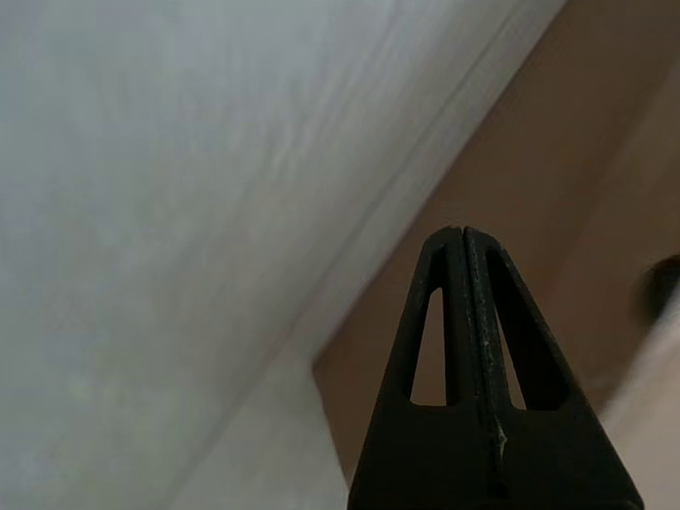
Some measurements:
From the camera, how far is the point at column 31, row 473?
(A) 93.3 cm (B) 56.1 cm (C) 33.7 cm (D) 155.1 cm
C
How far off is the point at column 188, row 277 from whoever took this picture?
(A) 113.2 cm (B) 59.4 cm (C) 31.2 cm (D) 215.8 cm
C
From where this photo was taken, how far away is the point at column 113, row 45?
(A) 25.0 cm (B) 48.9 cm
A
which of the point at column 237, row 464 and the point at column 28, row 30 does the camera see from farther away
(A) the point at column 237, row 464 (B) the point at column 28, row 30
A
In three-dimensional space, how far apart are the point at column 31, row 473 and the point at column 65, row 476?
1.8 cm
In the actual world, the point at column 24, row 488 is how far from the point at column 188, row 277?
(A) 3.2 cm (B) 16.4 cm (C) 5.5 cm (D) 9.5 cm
B
